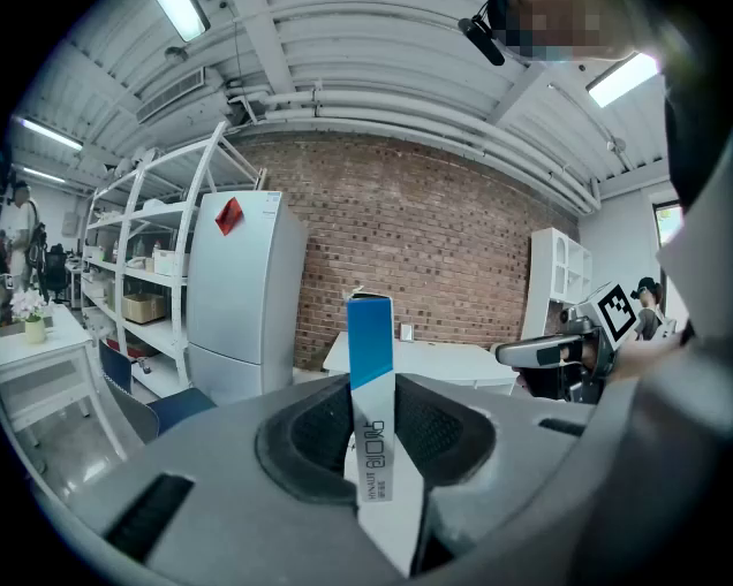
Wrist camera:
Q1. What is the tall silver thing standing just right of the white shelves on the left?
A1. It is a refrigerator.

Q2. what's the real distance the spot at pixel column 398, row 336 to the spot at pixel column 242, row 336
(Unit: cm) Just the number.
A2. 105

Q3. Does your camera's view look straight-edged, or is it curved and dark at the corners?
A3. It is curved like a fisheye view, with dark corners.

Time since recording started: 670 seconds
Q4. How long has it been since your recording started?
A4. 670 seconds

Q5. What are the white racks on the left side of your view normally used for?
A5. They are used for storing things on their shelves.

